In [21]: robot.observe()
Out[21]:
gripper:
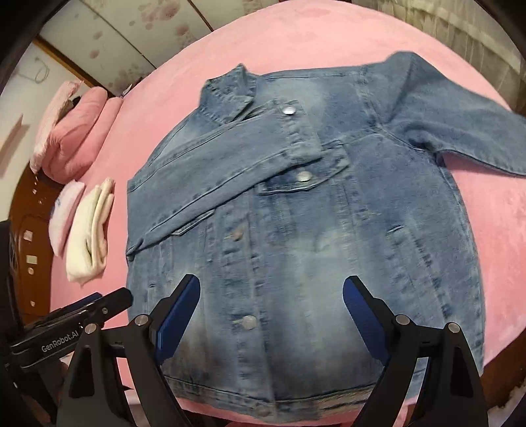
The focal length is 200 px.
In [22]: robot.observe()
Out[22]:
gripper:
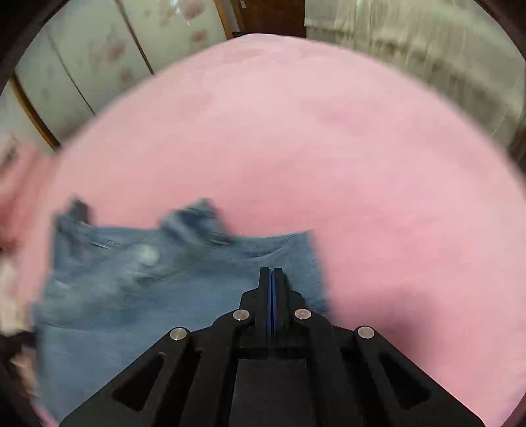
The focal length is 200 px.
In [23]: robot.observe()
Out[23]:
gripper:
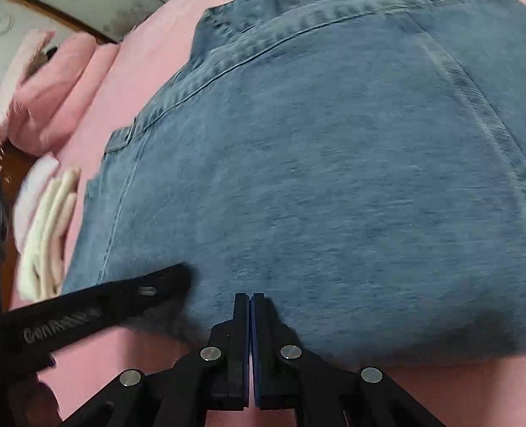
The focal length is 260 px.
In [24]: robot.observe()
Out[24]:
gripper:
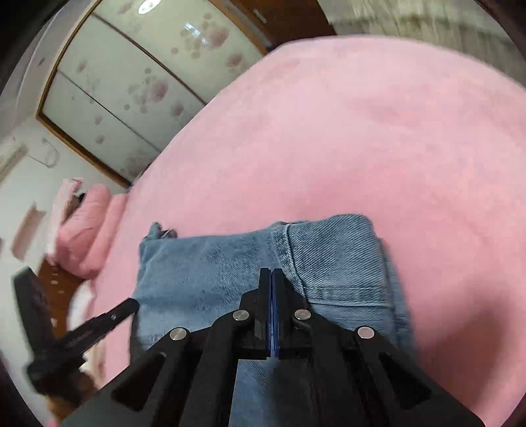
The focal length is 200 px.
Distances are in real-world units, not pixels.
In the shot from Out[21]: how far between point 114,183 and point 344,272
~0.781 m
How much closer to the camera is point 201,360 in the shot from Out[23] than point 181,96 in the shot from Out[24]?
1.656 m
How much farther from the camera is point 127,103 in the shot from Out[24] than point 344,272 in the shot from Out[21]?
1.293 m
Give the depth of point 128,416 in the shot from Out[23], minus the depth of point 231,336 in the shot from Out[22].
-0.020 m
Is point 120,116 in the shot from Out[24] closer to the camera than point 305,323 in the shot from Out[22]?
no
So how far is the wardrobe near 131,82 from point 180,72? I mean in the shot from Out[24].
~0.558 m
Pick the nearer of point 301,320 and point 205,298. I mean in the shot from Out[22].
point 301,320
